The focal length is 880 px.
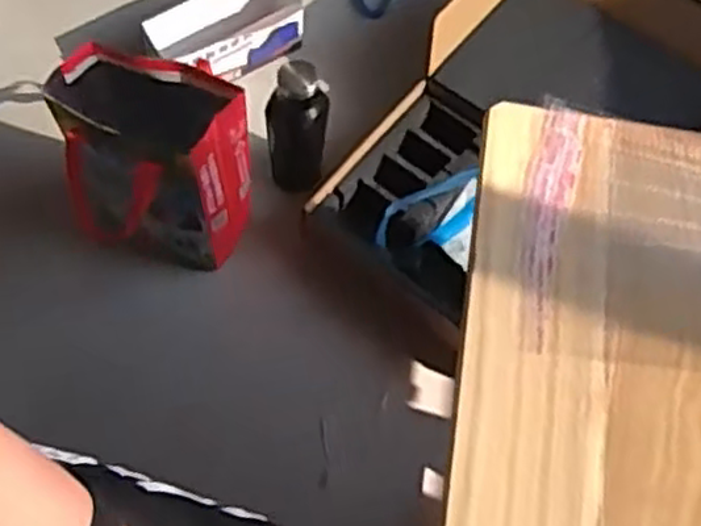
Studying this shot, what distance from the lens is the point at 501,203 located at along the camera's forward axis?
60.1 cm

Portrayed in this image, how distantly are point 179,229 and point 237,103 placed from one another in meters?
0.20

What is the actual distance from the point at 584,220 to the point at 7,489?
42.1 centimetres

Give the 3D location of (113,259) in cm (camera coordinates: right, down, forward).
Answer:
(-31.0, -0.4, 113.9)

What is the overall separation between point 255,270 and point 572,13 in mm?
549

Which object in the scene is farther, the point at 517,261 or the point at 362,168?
the point at 362,168

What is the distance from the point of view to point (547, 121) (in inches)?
25.05

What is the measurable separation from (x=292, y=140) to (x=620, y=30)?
47.5 centimetres

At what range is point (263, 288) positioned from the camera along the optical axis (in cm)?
114.7

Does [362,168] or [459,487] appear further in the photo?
[362,168]

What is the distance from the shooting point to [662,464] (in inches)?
21.42

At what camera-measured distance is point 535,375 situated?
556 mm

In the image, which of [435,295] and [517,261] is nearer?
[517,261]

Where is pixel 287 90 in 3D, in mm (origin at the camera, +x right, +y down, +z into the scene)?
(-73, -200, 1015)

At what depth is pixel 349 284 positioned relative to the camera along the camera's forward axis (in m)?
1.13

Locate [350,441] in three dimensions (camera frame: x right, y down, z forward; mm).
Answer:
(0, 216, 1071)

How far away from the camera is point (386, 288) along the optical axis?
1118 mm

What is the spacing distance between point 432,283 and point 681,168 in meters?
0.51

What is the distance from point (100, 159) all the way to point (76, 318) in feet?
0.91

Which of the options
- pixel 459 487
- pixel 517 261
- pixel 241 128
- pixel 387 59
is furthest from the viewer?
pixel 387 59

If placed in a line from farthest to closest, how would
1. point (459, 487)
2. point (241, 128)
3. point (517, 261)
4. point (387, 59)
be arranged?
point (387, 59) > point (241, 128) > point (517, 261) > point (459, 487)

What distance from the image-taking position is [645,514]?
20.94 inches

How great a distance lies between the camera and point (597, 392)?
557mm
